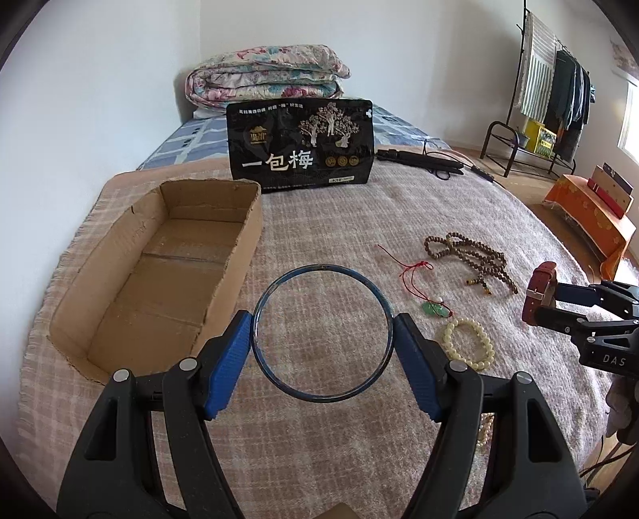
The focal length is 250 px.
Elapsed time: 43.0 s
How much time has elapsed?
43.0 s
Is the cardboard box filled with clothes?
No, it looks empty.
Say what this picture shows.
A gripper holds a bluish ring over a bed with a cardboard box, a black package and several pieces of beaded jewelry on it.
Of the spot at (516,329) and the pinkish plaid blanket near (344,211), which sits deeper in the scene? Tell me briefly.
Farther: the pinkish plaid blanket near (344,211)
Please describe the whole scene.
Black gripper jaws with blue pads hold a round hoop above a bed covered with a pinkish plaid blanket. On the bed are an open cardboard box, a black package with Chinese writing, beaded strands, a red cord with a green piece, and a folded floral quilt at the back. Behind the bed are a clothes rack and a small table with an orange cover.
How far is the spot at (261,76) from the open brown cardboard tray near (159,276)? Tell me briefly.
approx 1.013m
